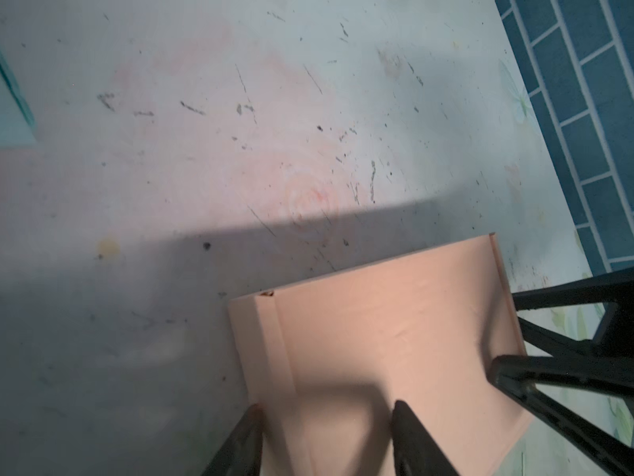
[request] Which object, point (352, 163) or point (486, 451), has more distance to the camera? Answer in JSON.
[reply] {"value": "point (352, 163)"}
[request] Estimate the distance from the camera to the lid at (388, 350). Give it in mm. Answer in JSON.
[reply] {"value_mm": 99}
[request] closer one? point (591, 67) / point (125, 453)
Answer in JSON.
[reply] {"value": "point (125, 453)"}
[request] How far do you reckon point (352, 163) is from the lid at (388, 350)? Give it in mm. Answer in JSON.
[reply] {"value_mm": 115}
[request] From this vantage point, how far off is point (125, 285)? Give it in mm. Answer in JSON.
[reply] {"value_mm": 100}
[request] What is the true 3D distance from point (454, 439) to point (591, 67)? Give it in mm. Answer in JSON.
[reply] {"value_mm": 542}
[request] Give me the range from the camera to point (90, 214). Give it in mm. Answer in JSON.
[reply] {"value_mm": 101}
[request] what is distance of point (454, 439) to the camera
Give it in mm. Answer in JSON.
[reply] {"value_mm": 107}
